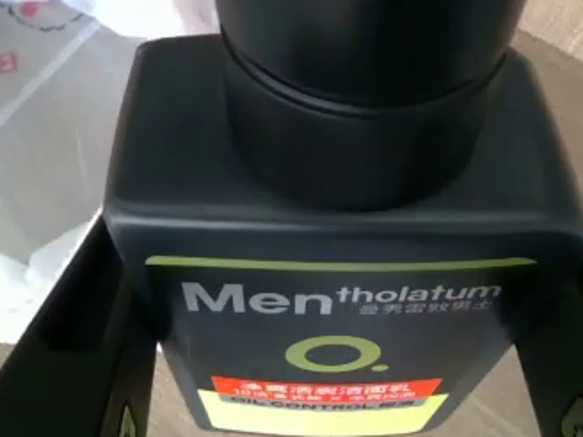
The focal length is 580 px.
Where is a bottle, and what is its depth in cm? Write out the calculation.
Location: (343, 210)
Edges: (111, 165), (556, 136)
Span in the image = sqrt((556 - 111)^2 + (165 - 136)^2) = 446 px
Actual span: about 6.5 cm
Distance = focal length * actual span / span in the image = 580 * 6.5 / 446 = 8.5 cm
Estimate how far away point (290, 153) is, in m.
0.073
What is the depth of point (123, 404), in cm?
8.2
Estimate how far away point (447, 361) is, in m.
0.109
